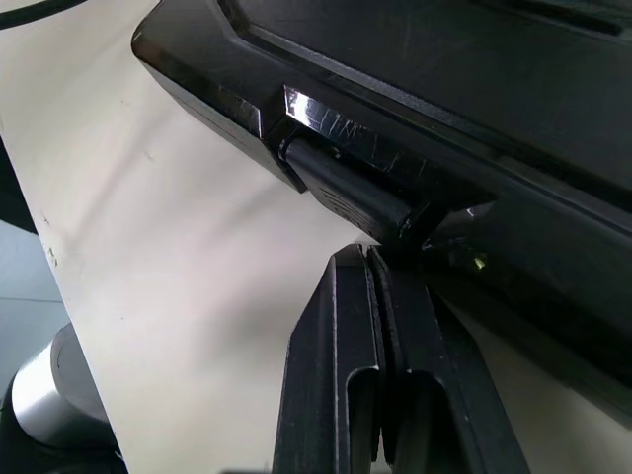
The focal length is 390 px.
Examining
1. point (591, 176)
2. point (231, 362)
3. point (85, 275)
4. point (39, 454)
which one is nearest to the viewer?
point (591, 176)

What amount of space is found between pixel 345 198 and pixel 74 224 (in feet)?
0.405

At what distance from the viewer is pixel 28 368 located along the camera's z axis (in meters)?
0.262

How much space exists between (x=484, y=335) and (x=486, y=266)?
2.3cm

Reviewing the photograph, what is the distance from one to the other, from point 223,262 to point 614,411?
0.096 m

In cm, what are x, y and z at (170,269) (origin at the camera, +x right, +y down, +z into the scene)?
(-4.5, 1.0, 12.4)

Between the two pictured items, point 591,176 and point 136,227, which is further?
point 136,227

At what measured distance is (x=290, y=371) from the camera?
60 mm

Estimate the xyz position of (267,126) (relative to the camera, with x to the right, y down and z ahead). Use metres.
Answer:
(-0.009, -0.022, 0.079)

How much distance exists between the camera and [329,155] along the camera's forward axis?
7.6 cm

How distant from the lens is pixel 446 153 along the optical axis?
66 mm

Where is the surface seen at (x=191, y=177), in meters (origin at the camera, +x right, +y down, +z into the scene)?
(-0.041, -0.020, 0.134)

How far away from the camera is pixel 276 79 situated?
81 millimetres

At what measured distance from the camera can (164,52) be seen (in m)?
0.098

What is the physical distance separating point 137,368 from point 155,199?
5.7 centimetres

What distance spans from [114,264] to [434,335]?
0.114 m

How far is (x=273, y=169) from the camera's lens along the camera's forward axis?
0.108m

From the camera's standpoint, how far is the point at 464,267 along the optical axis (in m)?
0.064

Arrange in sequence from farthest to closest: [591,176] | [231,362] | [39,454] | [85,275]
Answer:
1. [39,454]
2. [85,275]
3. [231,362]
4. [591,176]

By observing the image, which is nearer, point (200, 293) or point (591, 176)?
point (591, 176)

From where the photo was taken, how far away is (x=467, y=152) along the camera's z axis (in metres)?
0.065

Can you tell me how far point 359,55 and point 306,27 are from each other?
16mm
